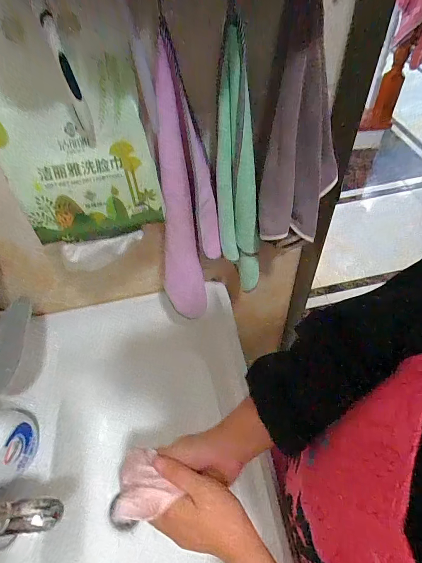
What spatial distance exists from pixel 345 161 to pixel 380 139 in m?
0.061

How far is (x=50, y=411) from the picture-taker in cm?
59.9

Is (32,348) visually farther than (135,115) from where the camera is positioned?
Yes

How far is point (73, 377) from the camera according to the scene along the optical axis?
633mm

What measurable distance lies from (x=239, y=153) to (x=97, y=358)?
46.8 cm

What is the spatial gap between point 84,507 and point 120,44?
67.8cm

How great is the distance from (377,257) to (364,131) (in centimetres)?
28.1

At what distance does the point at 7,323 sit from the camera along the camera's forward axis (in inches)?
22.48

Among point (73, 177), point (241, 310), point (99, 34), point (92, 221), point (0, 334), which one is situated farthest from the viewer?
point (241, 310)

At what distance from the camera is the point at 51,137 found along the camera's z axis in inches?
13.22

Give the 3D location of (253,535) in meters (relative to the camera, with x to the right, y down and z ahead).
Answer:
(0.042, 0.251, 0.319)

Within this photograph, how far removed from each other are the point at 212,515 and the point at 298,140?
46.1 cm

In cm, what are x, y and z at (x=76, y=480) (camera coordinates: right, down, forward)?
(-23.9, 35.5, 57.6)

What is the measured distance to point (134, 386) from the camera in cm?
65.9

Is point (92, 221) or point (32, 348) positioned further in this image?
point (32, 348)

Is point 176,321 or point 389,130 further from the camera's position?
point 176,321

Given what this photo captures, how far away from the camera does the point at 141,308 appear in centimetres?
68.1

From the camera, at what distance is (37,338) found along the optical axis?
607 mm

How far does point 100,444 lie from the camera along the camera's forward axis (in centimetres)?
62.0

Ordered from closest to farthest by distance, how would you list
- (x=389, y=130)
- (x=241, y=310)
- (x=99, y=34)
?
(x=99, y=34) → (x=389, y=130) → (x=241, y=310)

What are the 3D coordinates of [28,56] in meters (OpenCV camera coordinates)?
(-0.171, -0.211, 0.303)

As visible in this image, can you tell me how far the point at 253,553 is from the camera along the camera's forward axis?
0.309m

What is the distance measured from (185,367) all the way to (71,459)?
0.261 meters
